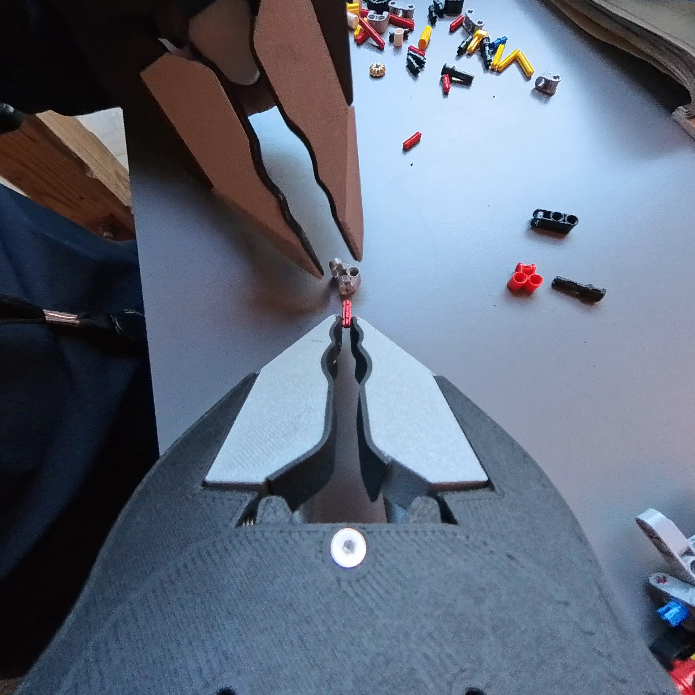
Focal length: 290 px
Query: Find the distance between the point at [460, 159] and the camera. Measure in metres. No need to be exact. Return JSON.
Result: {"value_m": 0.20}
Query: From where the camera sits, does the point at [361, 485] lie nearer than the point at [105, 136]? Return JSON.
Result: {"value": true}
Query: Check whether the point at [251, 388] lies at a greater depth than the point at [530, 8]. Return JSON.
Result: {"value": false}
Query: Tell which is farther away: the point at [224, 467] or the point at [524, 3]. Return JSON.
Result: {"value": "point at [524, 3]"}
Query: Determine the distance from the point at [251, 388] to the point at [361, 485]. Measure in metres. No need to be exact. Return JSON.
Result: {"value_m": 0.08}
